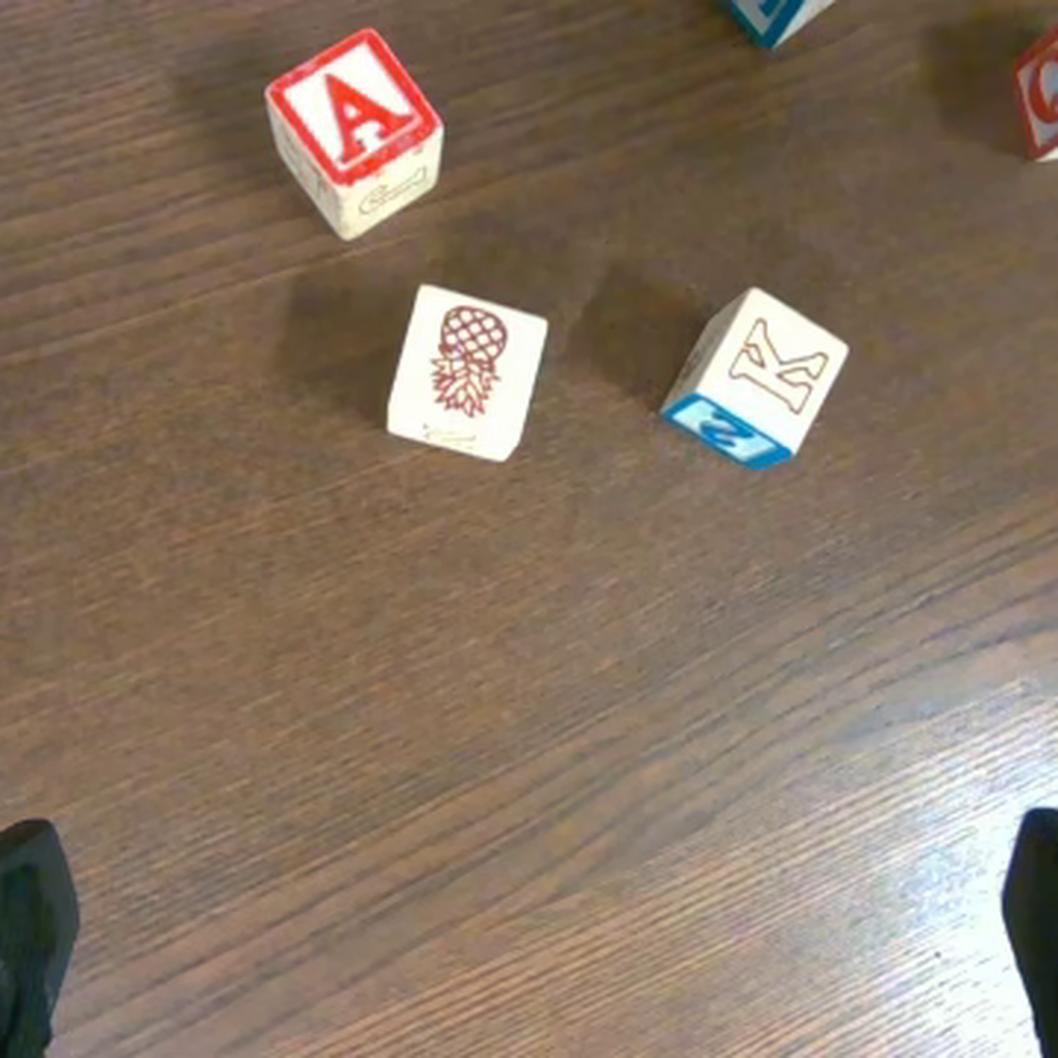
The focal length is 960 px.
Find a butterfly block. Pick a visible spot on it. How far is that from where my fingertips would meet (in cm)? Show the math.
Where the fingertips would meet: at (537, 869), depth ≈ 9.5 cm
Butterfly block: at (357, 127), depth ≈ 21.9 cm
Forward = object depth − fingertip depth = 21.9 − 9.5 = 12.4 cm
Right of the fingertips ≈ -4.3 cm
Down from the fingertips ≈ -12.7 cm
Straight-line distance = √(forward² + right² + down²) = √(12.4² + (-4.3)² + (-12.7)²) = 18.3 cm
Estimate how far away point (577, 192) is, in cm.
25.9
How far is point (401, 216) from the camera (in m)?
0.25
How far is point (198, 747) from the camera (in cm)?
23.0
